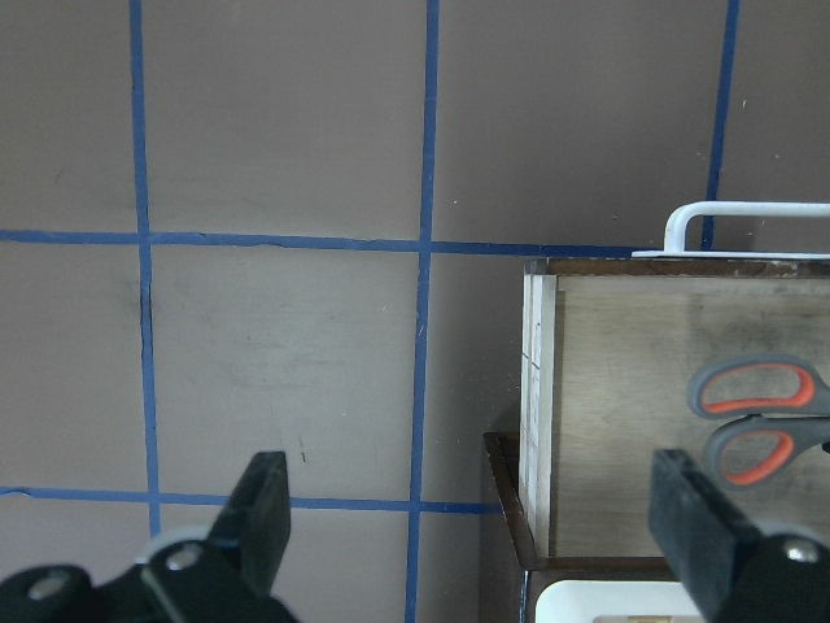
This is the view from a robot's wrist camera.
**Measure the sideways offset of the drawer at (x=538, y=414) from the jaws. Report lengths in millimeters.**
55 millimeters right

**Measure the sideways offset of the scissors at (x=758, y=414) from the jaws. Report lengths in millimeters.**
208 millimeters right

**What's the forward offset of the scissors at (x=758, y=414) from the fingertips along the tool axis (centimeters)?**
about 24.3 centimeters

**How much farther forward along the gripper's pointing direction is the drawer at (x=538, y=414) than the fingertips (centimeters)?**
about 21.3 centimeters

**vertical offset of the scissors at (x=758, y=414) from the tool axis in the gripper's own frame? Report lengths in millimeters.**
82 millimeters down

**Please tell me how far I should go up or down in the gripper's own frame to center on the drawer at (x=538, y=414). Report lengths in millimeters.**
72 millimeters down

